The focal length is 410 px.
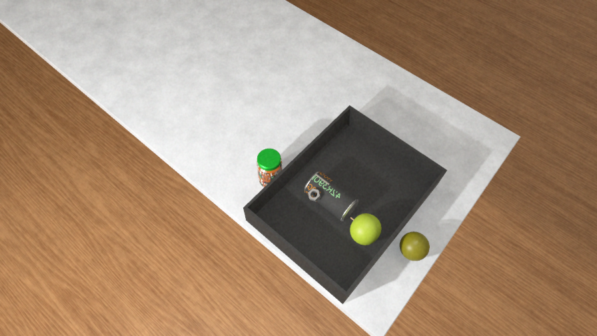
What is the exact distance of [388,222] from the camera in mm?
994

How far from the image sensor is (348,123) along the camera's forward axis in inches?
44.60

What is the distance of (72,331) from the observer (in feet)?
5.23

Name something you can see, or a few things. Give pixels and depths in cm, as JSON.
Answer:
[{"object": "jar", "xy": [268, 165], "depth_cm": 94.8}, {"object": "ball", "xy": [414, 246], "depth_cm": 90.1}, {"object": "can", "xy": [332, 196], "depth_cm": 95.5}]

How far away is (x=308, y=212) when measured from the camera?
39.47 inches

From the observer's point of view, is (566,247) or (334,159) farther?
(566,247)

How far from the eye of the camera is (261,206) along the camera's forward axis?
3.267 feet

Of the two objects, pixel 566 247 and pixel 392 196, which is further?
pixel 566 247

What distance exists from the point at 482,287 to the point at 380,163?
992 millimetres

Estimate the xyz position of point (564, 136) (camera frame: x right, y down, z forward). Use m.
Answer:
(1.387, -0.165, 2.117)

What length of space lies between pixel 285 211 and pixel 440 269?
104.0 cm

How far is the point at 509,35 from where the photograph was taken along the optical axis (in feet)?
8.16

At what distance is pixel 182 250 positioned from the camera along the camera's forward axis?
5.800ft

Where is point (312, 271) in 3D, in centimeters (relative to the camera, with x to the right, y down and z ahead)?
(3.0, 22.6, 88.8)

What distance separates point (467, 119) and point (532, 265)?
984 millimetres

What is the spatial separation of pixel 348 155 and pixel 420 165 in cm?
18.6

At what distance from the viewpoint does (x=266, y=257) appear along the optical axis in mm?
1759

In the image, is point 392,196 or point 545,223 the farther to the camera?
point 545,223
